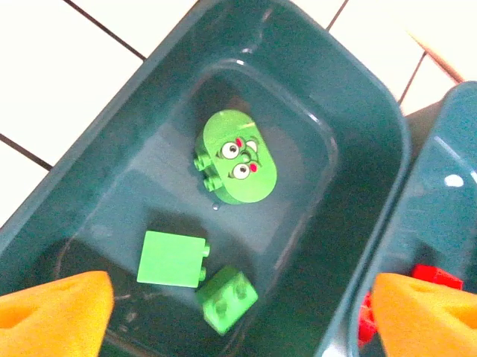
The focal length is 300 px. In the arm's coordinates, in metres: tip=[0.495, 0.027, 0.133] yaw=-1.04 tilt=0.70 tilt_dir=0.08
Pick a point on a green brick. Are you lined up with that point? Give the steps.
Green brick: pixel (171, 256)
Going straight down, the gripper lands at: (185, 256)
Offset right in the picture ≈ -0.009 m
Offset up in the picture ≈ 0.001 m
Picture right, in the arm's axes = (cos(yaw), sin(yaw)) = (cos(-1.04), sin(-1.04)) = (0.506, -0.862)
Picture up, in the arm's axes = (-sin(yaw), cos(yaw)) = (0.862, 0.506)
Move = offset right × picture right + offset up × picture up = -0.009 × (0.506, -0.862) + 0.001 × (0.862, 0.506) = (-0.004, 0.008) m
Target = tip + move = (0.495, 0.027) + (-0.004, 0.008) = (0.491, 0.035) m
Distance to move = √((-0.004)² + 0.008²) = 0.009 m
Lined up (within 0.02 m)? 0.009 < 0.02, so yes
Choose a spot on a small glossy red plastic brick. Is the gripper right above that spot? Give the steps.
Small glossy red plastic brick: pixel (428, 273)
Going straight down, the gripper lands at: (185, 256)
Offset right in the picture ≈ 0.206 m
Offset up in the picture ≈ -0.020 m
Picture right, in the arm's axes = (cos(yaw), sin(yaw)) = (cos(-1.04), sin(-1.04)) = (0.506, -0.862)
Picture up, in the arm's axes = (-sin(yaw), cos(yaw)) = (0.862, 0.506)
Move = offset right × picture right + offset up × picture up = 0.206 × (0.506, -0.862) + (-0.020) × (0.862, 0.506) = (0.087, -0.188) m
Target = tip + move = (0.495, 0.027) + (0.087, -0.188) = (0.582, -0.161) m
Distance to move = √(0.087² + (-0.188)²) = 0.207 m
Lined up (within 0.02 m)? 0.207 ≥ 0.02, so no
